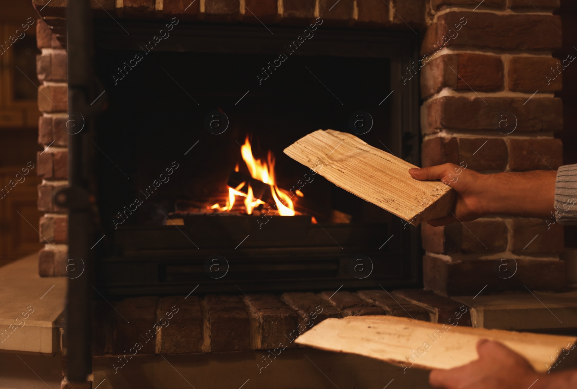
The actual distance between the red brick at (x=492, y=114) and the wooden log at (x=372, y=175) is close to 33 cm.
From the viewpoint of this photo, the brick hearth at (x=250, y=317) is 103 cm away.
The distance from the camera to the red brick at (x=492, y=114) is 115 cm.
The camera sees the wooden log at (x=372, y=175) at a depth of 96 cm.
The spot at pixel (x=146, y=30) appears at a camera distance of 115 cm.
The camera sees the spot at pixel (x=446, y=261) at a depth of 114 cm.
